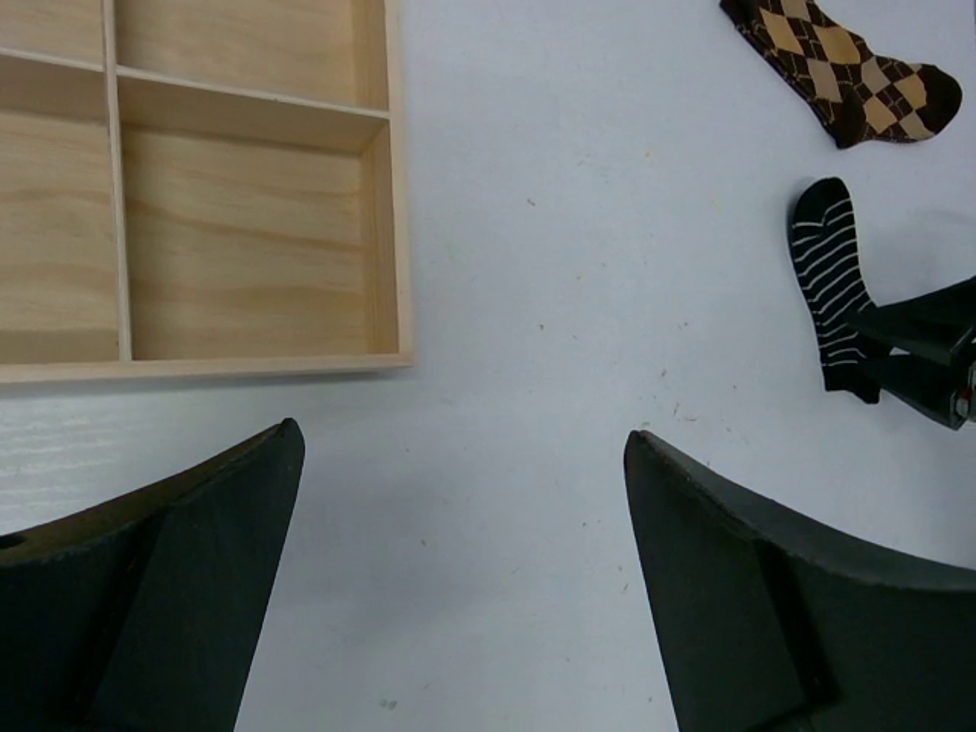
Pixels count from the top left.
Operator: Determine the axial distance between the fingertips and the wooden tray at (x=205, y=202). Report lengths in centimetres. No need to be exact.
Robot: 15 centimetres along the approach axis.
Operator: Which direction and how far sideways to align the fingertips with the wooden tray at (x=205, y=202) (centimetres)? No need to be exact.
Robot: Probably 12 centimetres to the left.
